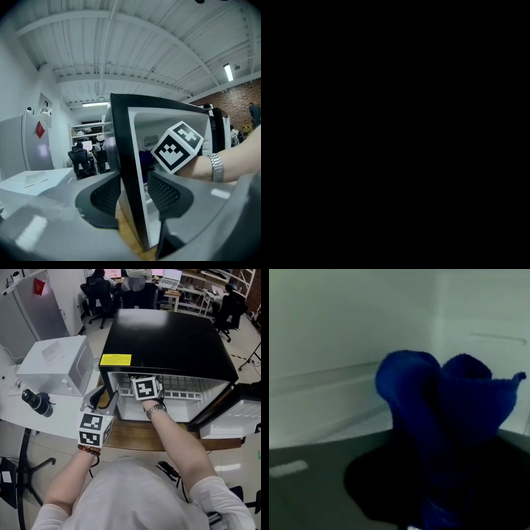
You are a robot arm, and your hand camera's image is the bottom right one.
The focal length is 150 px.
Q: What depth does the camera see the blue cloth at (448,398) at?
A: about 65mm
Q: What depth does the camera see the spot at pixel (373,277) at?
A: about 87mm
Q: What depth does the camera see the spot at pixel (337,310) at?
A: about 86mm
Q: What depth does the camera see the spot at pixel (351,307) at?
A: about 91mm
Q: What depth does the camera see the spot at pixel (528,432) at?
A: about 115mm
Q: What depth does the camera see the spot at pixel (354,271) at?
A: about 78mm
